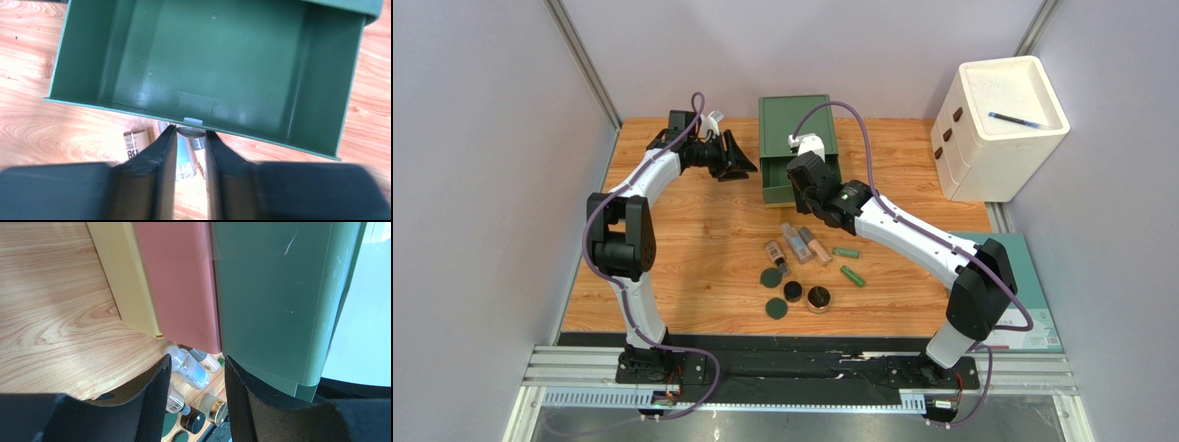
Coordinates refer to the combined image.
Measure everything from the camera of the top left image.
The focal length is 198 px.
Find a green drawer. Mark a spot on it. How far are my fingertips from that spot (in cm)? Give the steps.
Where the fingertips would meet: at (192, 132), depth ≈ 14.9 cm
Green drawer: at (92, 55), depth ≈ 15.5 cm
Ahead = object depth − fingertip depth = 15.5 − 14.9 = 0.6 cm
Right of the fingertips ≈ -7.9 cm
Down from the fingertips ≈ -6.0 cm
Total distance = √(ahead² + right² + down²) = √(0.6² + (-7.9)² + (-6.0)²) = 9.9 cm
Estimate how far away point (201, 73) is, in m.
0.178
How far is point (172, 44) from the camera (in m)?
0.178
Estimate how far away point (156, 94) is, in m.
0.176
